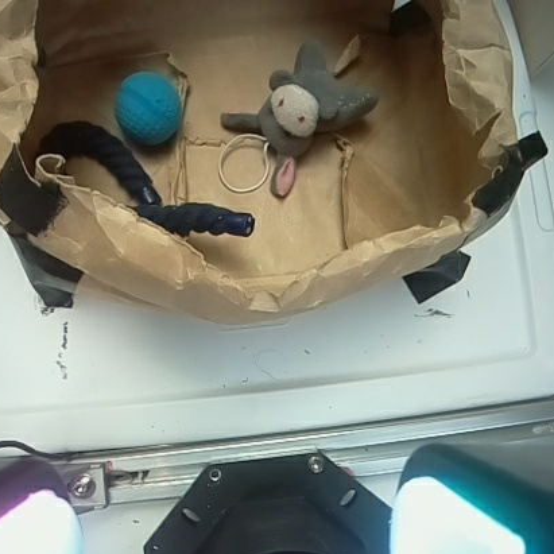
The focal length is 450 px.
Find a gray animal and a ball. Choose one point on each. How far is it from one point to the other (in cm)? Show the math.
Gray animal: pixel (308, 104), depth ≈ 24.6 cm
Ball: pixel (148, 108), depth ≈ 25.0 cm
Difference across the image ≈ 9.0 cm
Depth difference = 25.0 - 24.6 = 0.4 cm
Total distance = √(difference across the image² + depth difference²) = √(9.0² + 0.4²) = 9.0 cm
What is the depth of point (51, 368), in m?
0.28
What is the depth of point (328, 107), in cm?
24.6
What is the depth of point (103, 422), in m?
0.28
